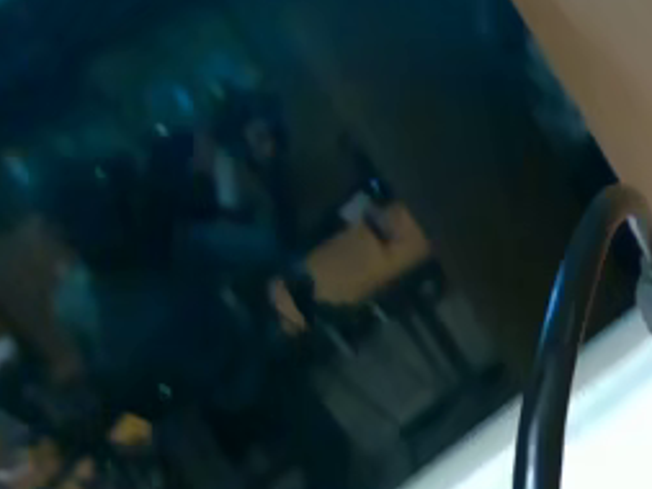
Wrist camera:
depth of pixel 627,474 About 63.3 cm.
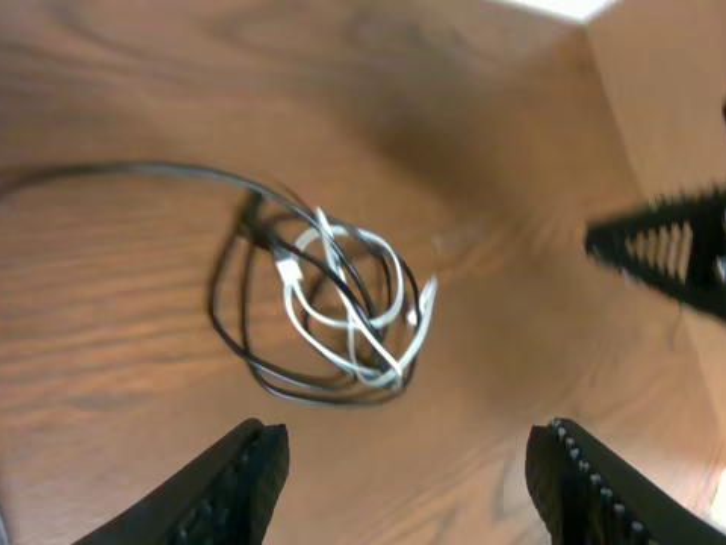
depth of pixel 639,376 About 65.5 cm.
